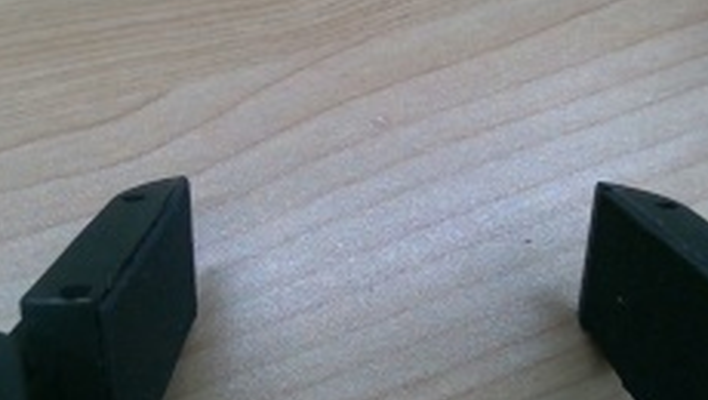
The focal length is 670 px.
**Question:** How much farther away does point 414,361 sit than point 78,269?
**Answer:** Around 1.5 inches.

**Question:** How much farther away does point 32,23 sit than point 183,204?
**Answer:** Around 1.9 inches.

**Question:** Distance from camera to point 534,63: does it exceed 10 inches? (yes/no)
**Answer:** No.

**Question:** From where this photo was taken, how far away is point 675,66?
**Answer:** Around 5.5 inches.

**Question:** How far does the camera sit from point 349,130?
**Answer:** Around 5.0 inches.

**Question:** How far is point 675,66 to point 32,23?
**Answer:** Around 5.2 inches.

**Question:** Could you work out the distance between point 78,269 and point 534,63?
**Answer:** Around 4.0 inches.

